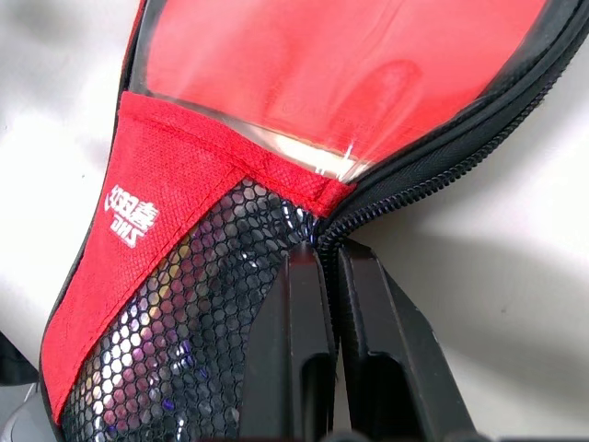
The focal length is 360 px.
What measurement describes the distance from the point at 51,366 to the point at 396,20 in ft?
0.55

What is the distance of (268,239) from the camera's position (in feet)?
0.33

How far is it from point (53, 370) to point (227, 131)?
4.35 inches

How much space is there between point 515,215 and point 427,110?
3.8cm

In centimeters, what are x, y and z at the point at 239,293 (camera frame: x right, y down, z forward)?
(-1.4, 2.1, 10.3)

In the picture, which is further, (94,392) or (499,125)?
(94,392)

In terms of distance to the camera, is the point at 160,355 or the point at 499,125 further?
the point at 160,355

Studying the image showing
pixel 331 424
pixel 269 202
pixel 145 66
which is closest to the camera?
pixel 331 424

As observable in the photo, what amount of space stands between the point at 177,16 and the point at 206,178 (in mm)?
83

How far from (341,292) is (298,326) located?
0.02 meters

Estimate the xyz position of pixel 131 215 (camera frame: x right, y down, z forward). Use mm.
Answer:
(-53, -1, 121)

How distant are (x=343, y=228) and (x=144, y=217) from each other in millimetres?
66

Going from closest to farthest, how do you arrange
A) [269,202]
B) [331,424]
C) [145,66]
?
[331,424] < [269,202] < [145,66]

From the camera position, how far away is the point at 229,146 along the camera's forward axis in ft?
0.35

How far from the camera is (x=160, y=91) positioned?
5.41 inches

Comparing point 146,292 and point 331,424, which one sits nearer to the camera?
point 331,424

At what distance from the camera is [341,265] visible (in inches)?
3.17

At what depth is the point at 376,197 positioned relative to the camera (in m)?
0.09

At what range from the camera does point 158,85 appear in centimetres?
13.9

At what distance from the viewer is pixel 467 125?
0.08 meters

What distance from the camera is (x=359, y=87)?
100 millimetres

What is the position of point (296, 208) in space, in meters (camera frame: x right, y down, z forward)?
(0.002, -0.003, 0.095)

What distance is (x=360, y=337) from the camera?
0.06 m
